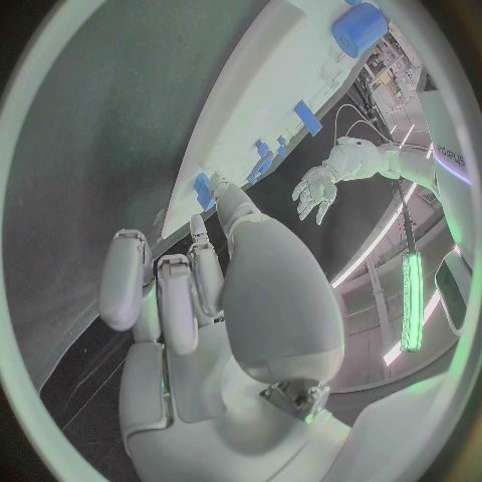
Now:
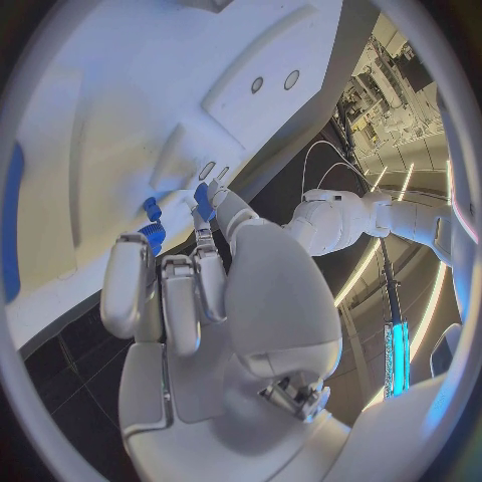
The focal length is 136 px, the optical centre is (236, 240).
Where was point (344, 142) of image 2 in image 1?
[366, 101]
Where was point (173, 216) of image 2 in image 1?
[273, 149]
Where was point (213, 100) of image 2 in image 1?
[312, 101]
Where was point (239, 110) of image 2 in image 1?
[316, 102]
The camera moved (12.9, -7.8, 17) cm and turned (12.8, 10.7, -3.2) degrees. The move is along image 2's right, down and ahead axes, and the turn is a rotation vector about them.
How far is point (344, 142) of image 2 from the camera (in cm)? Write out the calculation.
Match in image 1: (366, 101)
Lens distortion: too large to triangulate
Depth by eye ≈ 46.1 cm
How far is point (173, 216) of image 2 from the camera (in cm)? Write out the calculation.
Match in image 1: (273, 149)
Lens distortion: too large to triangulate
Depth by eye ≈ 17.8 cm
